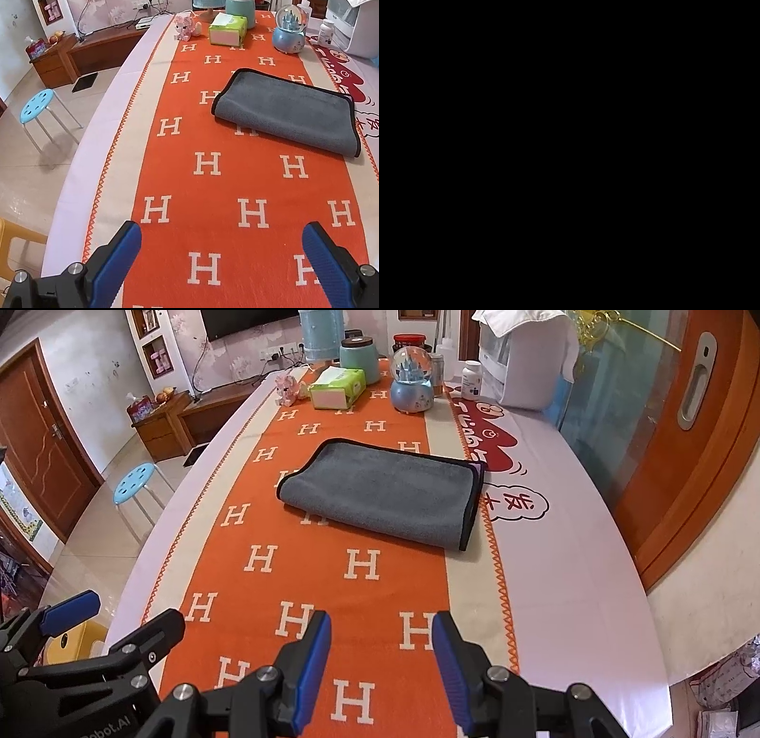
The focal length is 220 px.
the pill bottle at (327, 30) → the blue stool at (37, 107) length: 1592 millimetres
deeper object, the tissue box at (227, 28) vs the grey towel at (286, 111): the tissue box
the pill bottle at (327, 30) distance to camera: 540 millimetres
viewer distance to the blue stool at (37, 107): 1167 millimetres
